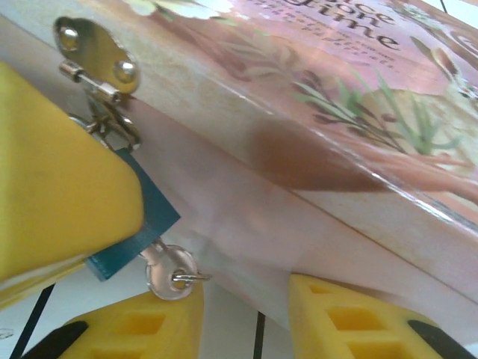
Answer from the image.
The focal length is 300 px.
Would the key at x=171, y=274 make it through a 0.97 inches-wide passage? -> Yep
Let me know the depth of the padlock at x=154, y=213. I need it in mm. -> About 73 millimeters.
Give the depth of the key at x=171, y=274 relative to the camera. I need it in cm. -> Somewhere near 7.4 centimeters.
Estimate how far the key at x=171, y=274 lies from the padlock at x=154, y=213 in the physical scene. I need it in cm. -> It's about 1.6 centimeters.
